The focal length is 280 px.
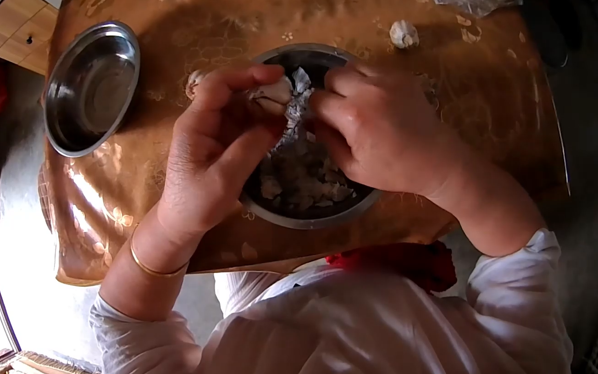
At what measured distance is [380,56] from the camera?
0.964 ft

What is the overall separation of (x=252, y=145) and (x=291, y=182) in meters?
0.091

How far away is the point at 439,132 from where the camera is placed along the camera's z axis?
0.613ft

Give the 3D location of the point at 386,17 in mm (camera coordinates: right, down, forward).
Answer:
(112, -210, 294)

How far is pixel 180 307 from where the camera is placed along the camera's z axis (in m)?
1.008

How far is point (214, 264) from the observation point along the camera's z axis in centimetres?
30.2

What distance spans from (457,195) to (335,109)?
11.6 cm

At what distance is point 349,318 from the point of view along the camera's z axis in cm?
28.3

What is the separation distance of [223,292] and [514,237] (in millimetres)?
530

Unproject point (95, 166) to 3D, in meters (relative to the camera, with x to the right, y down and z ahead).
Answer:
(-0.278, -0.027, 0.312)

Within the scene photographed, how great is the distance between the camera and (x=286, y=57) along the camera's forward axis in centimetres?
27.8

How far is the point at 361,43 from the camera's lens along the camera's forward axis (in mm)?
294

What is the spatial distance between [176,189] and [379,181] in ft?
0.476

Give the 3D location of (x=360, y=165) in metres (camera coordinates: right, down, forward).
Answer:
(0.045, -0.016, 0.203)

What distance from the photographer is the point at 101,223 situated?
12.18 inches

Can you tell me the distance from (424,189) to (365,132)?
0.066 metres

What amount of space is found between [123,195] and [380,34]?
1.241 feet

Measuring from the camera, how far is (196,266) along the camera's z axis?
30.5cm
